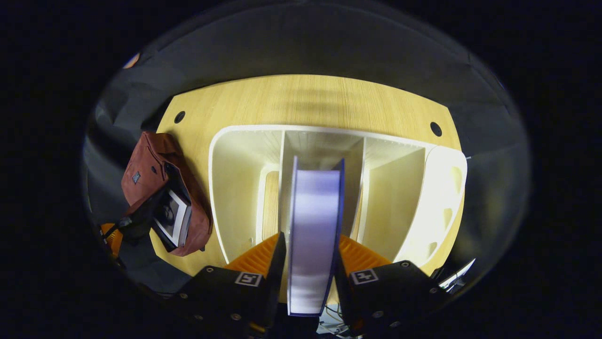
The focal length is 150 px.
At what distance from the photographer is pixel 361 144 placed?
0.150 metres

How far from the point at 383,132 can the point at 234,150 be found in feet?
1.077

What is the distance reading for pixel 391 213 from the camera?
0.214 metres

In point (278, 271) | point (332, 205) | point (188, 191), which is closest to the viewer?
point (278, 271)

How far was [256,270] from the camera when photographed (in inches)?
3.13

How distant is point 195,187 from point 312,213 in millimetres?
343

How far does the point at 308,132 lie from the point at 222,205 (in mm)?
150

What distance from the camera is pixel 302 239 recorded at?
0.119 meters

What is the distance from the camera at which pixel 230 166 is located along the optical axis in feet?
0.632

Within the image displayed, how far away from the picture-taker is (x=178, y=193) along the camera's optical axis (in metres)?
0.288

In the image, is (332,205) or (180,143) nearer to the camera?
(332,205)

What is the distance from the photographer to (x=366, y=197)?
306mm

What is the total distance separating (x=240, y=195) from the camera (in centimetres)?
23.1

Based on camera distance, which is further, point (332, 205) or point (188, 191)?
point (188, 191)

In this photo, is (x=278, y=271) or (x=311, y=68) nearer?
(x=278, y=271)

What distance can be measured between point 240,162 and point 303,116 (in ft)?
0.666

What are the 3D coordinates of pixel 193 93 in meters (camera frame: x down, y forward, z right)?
(-0.326, 0.368, -0.395)

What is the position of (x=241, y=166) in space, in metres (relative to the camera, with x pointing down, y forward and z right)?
(-0.011, 0.227, -0.095)

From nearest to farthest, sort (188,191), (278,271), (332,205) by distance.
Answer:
(278,271) < (332,205) < (188,191)

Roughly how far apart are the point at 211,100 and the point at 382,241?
1.928 ft

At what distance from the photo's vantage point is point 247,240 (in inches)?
10.25

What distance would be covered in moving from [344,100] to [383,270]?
39.2cm

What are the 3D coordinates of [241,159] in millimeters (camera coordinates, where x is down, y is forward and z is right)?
(-23, 217, -92)
